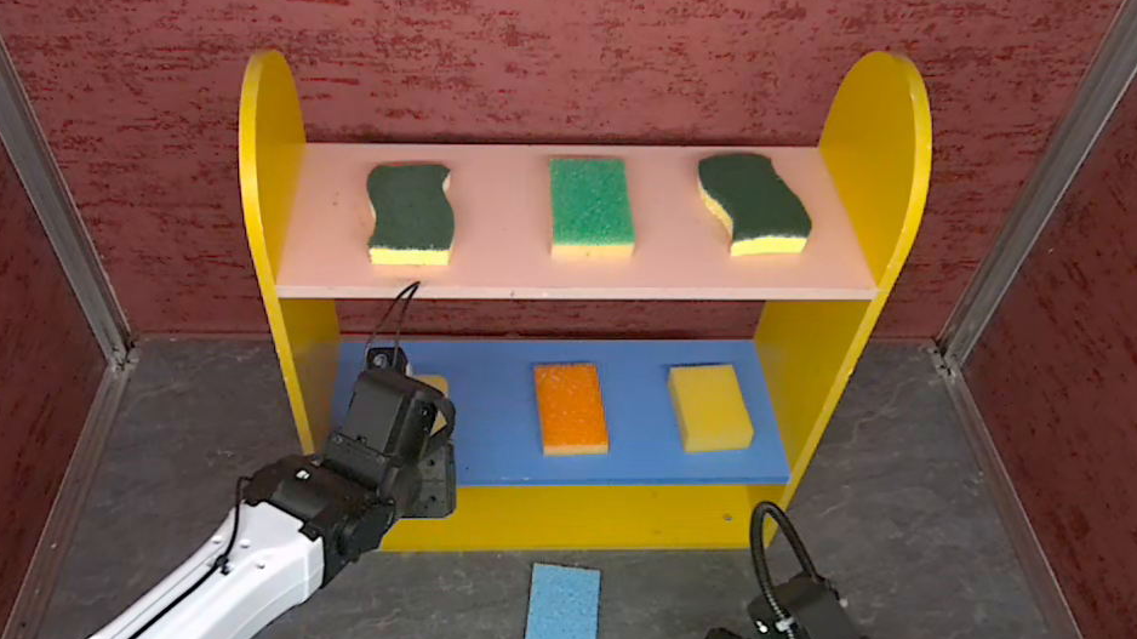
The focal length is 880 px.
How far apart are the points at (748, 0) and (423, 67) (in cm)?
34.2
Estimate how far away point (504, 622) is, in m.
0.970
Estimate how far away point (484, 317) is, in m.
1.246
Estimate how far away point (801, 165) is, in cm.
80.9
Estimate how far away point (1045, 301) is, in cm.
108.7
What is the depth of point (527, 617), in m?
0.959
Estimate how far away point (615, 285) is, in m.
0.711
